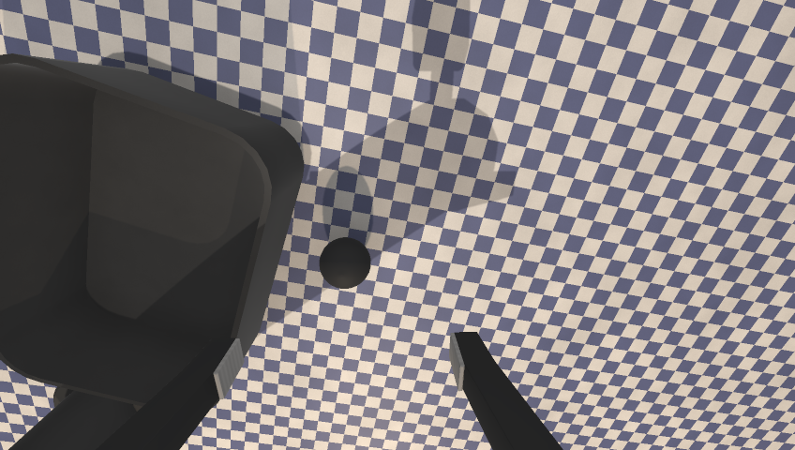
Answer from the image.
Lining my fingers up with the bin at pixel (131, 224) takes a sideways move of eighteen centimetres to the left.
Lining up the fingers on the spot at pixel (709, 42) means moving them twenty-four centimetres to the right and thirteen centimetres up.
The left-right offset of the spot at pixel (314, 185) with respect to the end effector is four centimetres to the left.
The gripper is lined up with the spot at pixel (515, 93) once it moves eleven centimetres to the right and ten centimetres up.
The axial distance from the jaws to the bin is fourteen centimetres.
